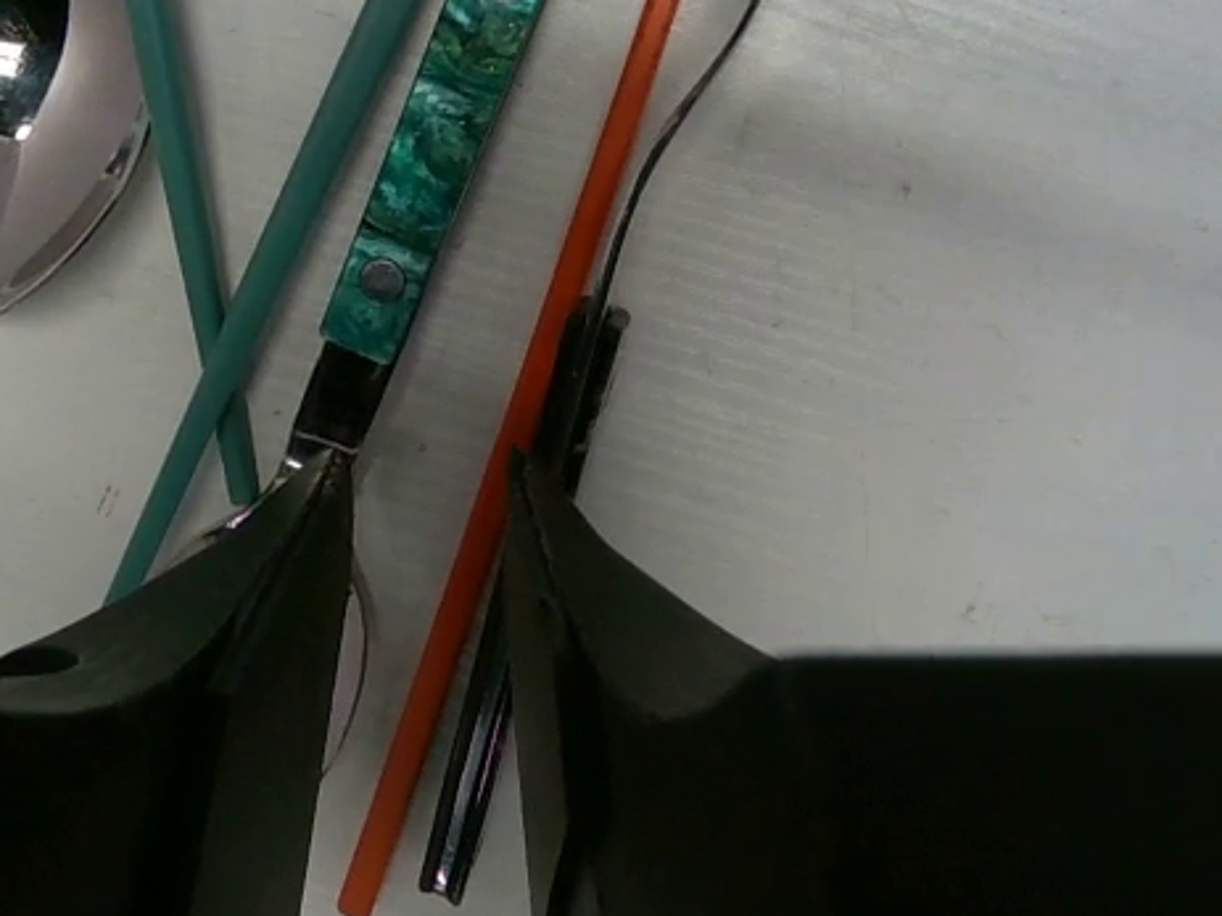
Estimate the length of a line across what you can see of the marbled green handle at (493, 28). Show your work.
True span ≈ 1.2 cm
Endpoints: (443, 9), (526, 42)
Span in pixels = √((526 - 443)² + (42 - 9)²) = 89 px
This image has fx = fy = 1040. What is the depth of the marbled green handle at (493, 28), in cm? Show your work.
Depth = focal length · true span / span in pixels = 1040 · 1.2 / 89 = 14.0 cm
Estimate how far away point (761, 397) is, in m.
0.16
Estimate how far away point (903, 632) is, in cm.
16.8
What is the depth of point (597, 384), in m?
0.16
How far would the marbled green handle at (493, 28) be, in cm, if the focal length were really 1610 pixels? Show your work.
Depth = focal length · true span / span in pixels = 1610 · 1.2 / 89 = 21.7 cm
